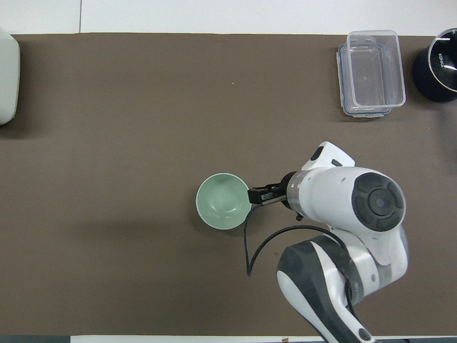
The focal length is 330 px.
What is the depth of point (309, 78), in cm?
88.9
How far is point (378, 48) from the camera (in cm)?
88.3
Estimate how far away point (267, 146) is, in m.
0.870
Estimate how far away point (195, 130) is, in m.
0.876
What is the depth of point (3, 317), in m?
0.813
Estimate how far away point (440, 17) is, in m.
0.913
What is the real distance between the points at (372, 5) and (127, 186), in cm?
83.5
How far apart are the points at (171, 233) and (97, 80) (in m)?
0.460
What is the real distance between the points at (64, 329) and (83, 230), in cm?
24.4
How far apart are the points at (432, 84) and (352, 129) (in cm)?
21.7
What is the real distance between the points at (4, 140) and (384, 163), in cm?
100.9
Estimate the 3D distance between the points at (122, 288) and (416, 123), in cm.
88.7
